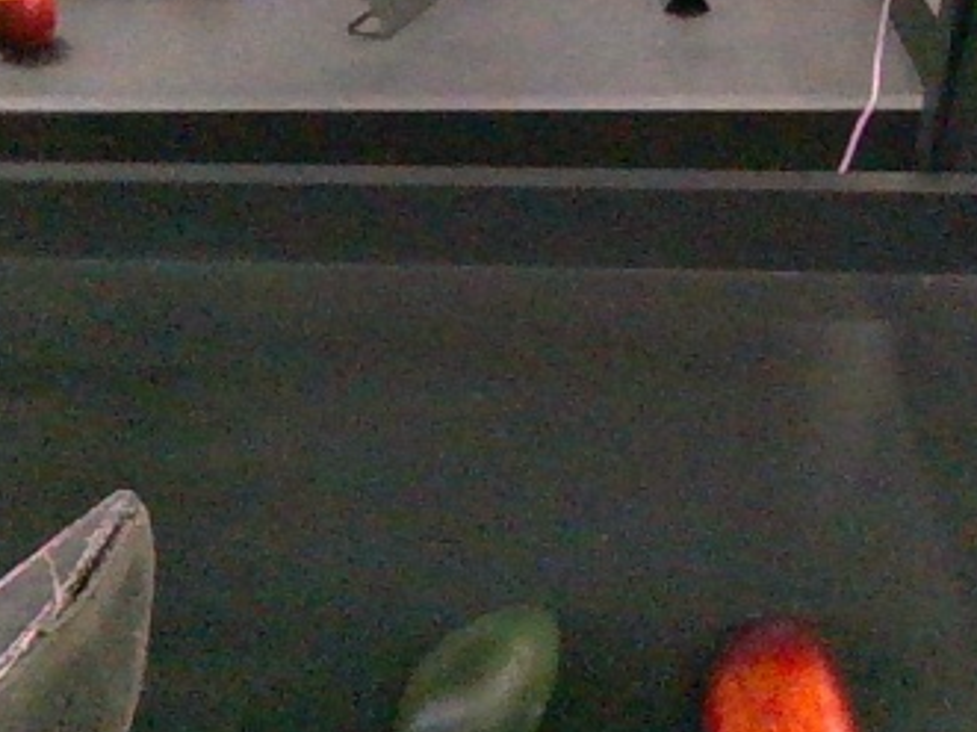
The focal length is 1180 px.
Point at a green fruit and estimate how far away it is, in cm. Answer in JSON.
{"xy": [479, 692], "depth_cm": 50.3}
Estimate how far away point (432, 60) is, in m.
1.14
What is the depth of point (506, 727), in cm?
50.2
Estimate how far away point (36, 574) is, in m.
0.09
